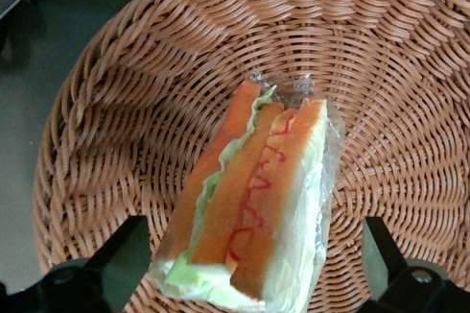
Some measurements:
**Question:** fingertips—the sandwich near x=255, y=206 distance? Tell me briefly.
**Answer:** 1.2 in.

